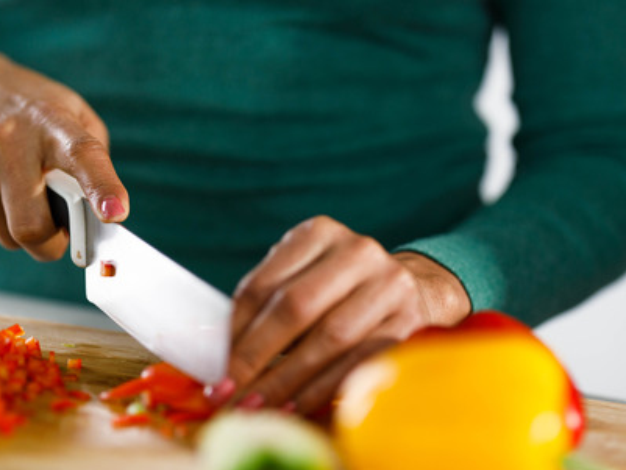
Estimate, in the real 3D scene, the distance from the yellow bell pepper @ (462, 441) to the knife @ (144, 288).

Looks like 24.1 cm.

What's the grasp width for the knife @ (144, 288)?

Around 4.5 cm, I'd say.

Figure out whether the yellow bell pepper or the knife @ (144, 288) is nearer the camera.

It's the yellow bell pepper.

